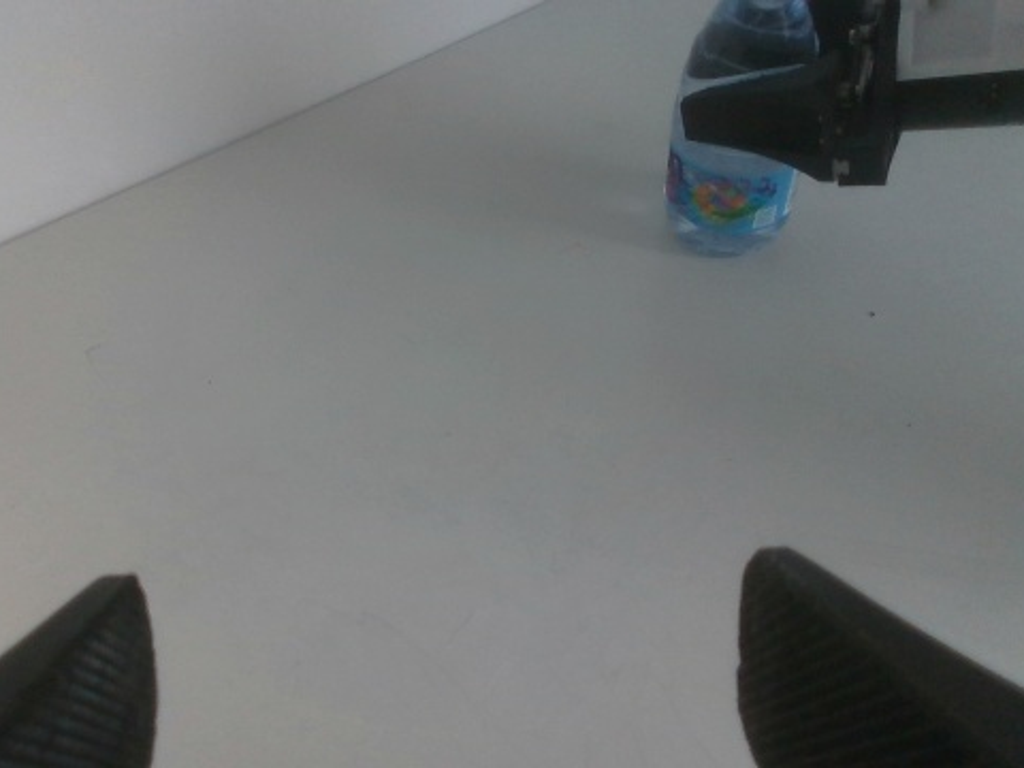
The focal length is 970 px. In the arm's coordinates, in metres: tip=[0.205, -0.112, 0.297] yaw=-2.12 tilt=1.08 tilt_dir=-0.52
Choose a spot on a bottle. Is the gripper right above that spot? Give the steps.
Bottle: at (728, 193)
Where the gripper would land: below the image
Offset right in the image ≈ 0.136 m
Offset up in the image ≈ 0.326 m
Image right, in the arm's axes = (cos(yaw), sin(yaw)) = (cos(-2.12), sin(-2.12)) = (-0.522, -0.853)
Image up, in the arm's axes = (-sin(yaw), cos(yaw)) = (0.853, -0.522)
Move = offset right × image right + offset up × image up = 0.136 × (-0.522, -0.853) + 0.326 × (0.853, -0.522) = (0.207, -0.286) m
Goal = tip + move = (0.205, -0.112) + (0.207, -0.286) = (0.412, -0.398) m
Distance to move = √(0.207² + (-0.286)²) = 0.353 m
Lined up (within 0.02 m)? 0.353 ≥ 0.02, so no
